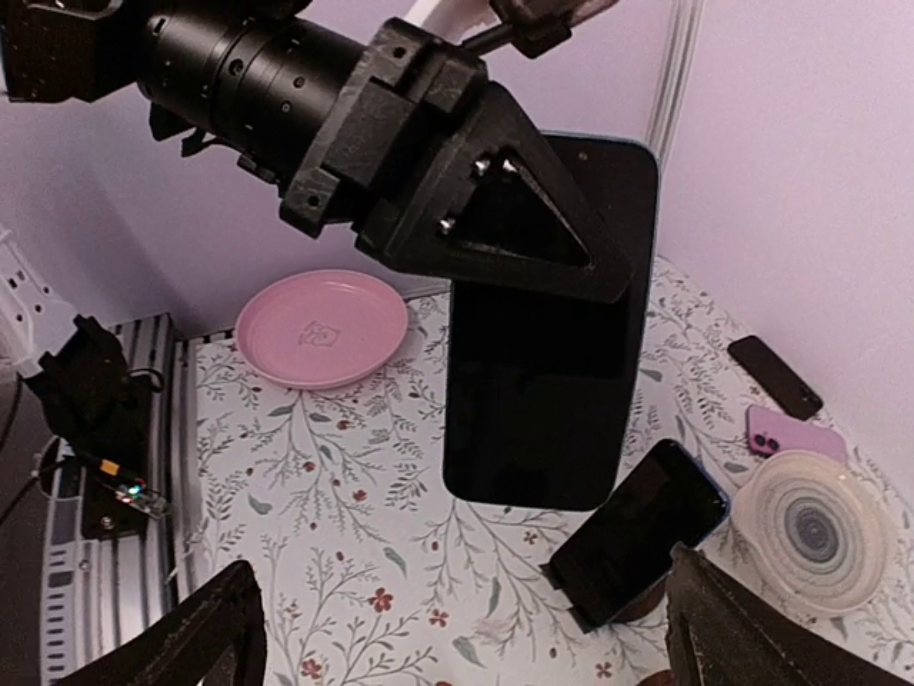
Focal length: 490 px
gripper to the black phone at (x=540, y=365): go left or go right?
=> Right.
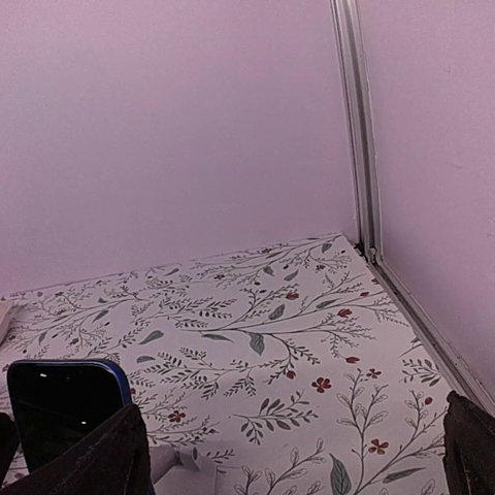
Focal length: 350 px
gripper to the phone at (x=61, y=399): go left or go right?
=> Left.
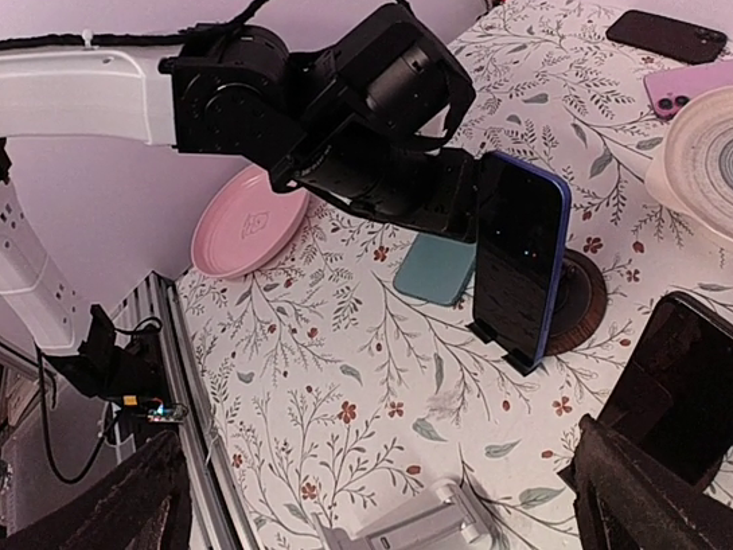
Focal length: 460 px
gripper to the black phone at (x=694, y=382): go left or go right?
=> Right.
